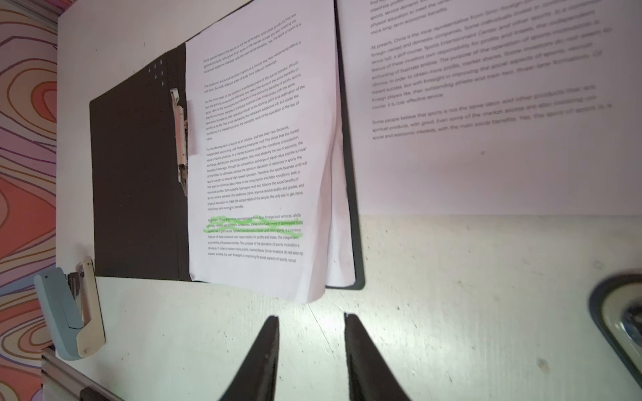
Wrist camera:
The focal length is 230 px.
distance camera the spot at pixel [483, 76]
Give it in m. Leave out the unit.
0.168
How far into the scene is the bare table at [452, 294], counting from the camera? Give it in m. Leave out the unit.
0.174
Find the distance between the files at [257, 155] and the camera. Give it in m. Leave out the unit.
0.260
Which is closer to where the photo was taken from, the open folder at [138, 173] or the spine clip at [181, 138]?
spine clip
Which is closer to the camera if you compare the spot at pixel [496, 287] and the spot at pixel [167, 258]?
spot at pixel [496, 287]
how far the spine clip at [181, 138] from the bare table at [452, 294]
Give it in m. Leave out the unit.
0.328
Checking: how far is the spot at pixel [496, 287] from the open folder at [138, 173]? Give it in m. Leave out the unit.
0.466
